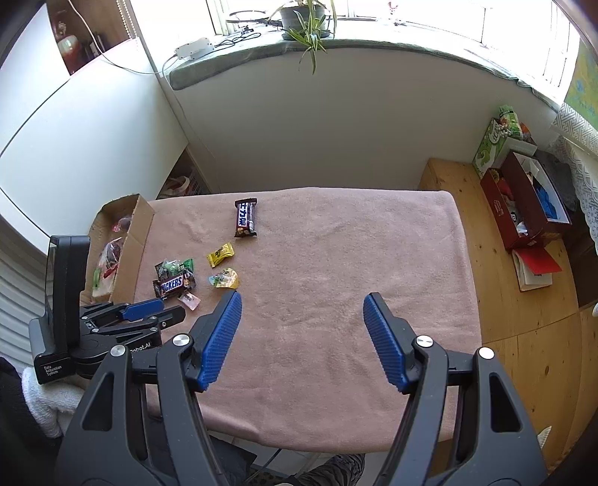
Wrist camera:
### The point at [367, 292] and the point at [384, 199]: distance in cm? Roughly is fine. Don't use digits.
seventeen centimetres

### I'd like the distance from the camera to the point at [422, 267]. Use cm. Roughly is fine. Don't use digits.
thirty-one centimetres

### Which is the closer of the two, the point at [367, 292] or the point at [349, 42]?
the point at [367, 292]

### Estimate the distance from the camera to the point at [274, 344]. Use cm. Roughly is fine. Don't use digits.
twenty-nine centimetres

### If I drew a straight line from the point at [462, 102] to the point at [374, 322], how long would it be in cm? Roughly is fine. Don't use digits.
eighty-three centimetres

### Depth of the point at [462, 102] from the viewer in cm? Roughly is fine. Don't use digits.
fifty-three centimetres

